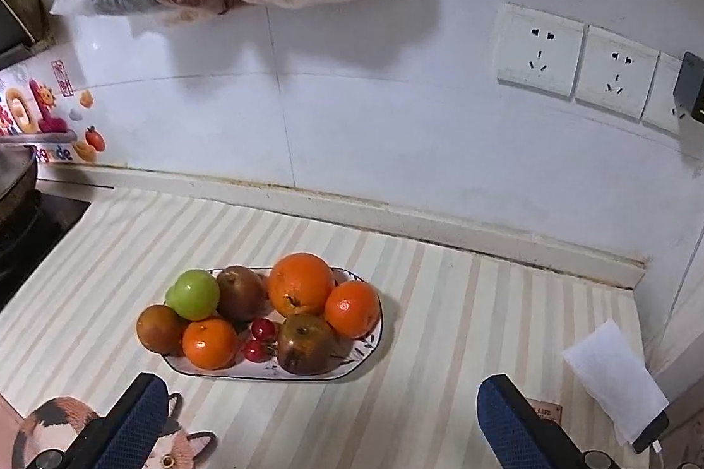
the green apple at pixel (192, 296) how wide
about 5.3 cm
camera to the green apple at pixel (192, 296) distance pls
about 39.8 cm
